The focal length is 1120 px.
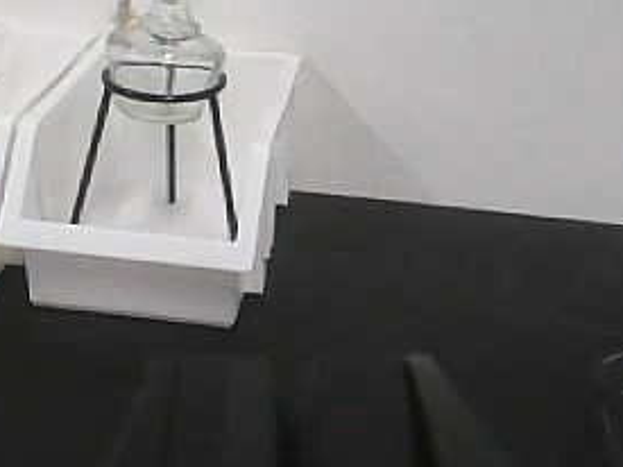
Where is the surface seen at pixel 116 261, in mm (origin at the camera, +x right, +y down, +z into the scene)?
(-116, 17, 669)

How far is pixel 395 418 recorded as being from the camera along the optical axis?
0.105 m

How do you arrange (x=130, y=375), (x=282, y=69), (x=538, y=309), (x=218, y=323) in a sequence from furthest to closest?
1. (x=282, y=69)
2. (x=538, y=309)
3. (x=218, y=323)
4. (x=130, y=375)

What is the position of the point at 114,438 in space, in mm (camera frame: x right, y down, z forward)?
(-104, 107, 599)

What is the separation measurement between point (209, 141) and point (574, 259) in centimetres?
27.6

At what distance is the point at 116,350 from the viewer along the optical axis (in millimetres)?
670

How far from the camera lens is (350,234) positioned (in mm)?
830

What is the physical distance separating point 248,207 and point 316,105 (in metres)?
0.216

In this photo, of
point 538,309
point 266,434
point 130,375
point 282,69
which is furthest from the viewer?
point 282,69

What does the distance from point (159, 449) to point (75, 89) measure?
0.676 metres

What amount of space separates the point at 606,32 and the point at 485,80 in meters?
0.093

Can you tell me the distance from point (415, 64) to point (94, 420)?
1.239 ft

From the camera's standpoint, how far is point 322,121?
34.19 inches

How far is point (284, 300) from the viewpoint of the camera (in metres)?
0.740

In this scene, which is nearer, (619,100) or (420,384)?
(420,384)

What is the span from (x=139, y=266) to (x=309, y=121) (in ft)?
0.797

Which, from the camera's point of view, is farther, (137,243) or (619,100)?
(619,100)

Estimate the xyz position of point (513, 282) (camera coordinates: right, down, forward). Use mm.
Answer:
(139, 33, 783)

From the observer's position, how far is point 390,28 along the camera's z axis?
830mm

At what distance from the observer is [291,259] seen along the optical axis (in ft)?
2.597

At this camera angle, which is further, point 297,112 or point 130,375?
point 297,112

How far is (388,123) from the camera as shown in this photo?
863 mm

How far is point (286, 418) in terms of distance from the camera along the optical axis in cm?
10.3
